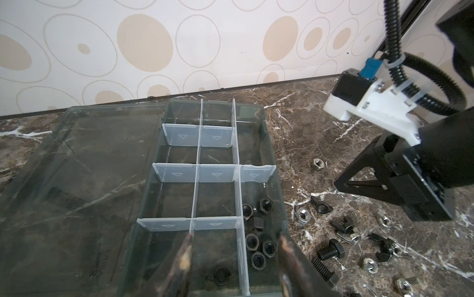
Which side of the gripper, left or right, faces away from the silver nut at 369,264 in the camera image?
Left
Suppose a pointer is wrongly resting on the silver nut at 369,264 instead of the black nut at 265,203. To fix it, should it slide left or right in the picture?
Left
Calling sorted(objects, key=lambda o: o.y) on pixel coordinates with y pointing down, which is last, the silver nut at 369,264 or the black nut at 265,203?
The silver nut
